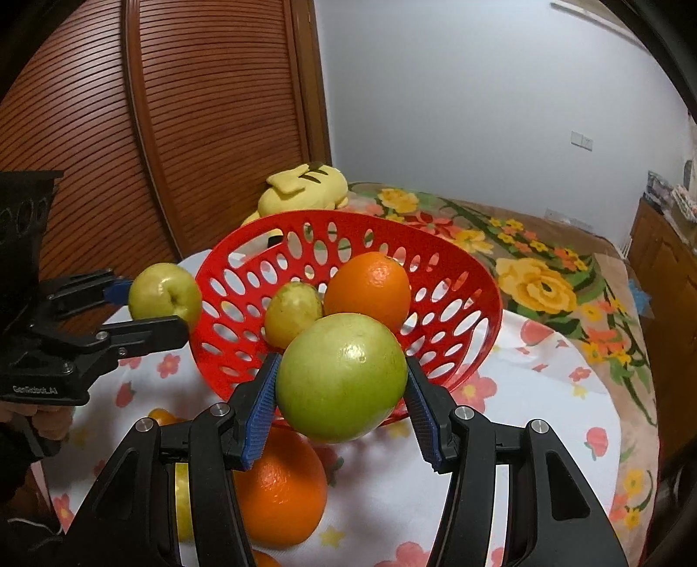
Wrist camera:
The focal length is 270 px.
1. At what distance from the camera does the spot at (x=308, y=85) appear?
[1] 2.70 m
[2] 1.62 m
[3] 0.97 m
3
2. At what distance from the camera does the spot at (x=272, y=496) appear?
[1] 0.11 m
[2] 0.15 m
1
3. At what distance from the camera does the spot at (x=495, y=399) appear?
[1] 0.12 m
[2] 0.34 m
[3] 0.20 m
3
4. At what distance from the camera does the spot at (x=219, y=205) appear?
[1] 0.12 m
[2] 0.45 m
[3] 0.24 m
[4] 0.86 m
4
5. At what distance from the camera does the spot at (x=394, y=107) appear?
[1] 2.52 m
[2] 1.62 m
2
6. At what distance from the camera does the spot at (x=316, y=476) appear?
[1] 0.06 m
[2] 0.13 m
2
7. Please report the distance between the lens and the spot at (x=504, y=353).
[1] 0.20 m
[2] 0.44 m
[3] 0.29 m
2
